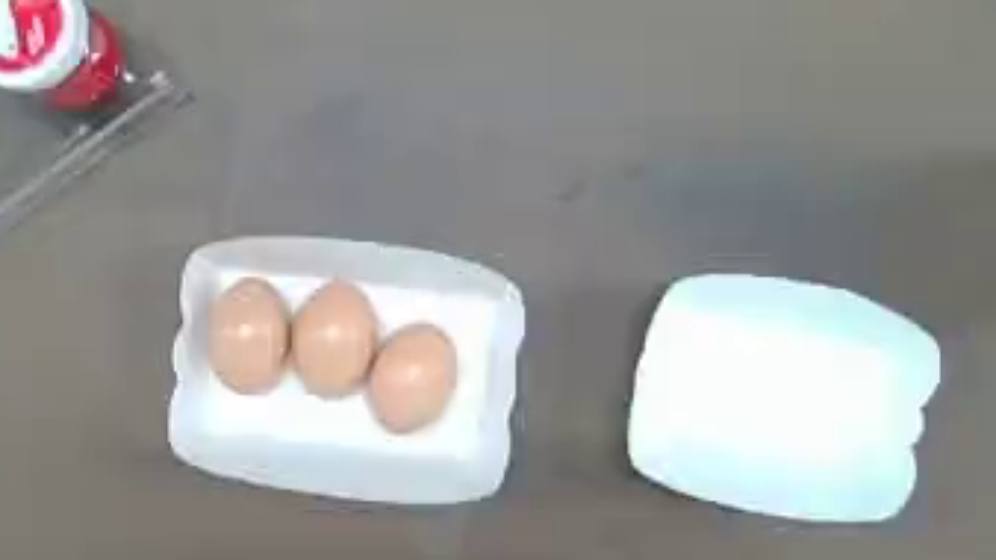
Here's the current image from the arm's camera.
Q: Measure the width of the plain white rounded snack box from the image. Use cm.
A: 15.2 cm
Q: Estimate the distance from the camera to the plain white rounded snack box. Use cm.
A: 58.2 cm
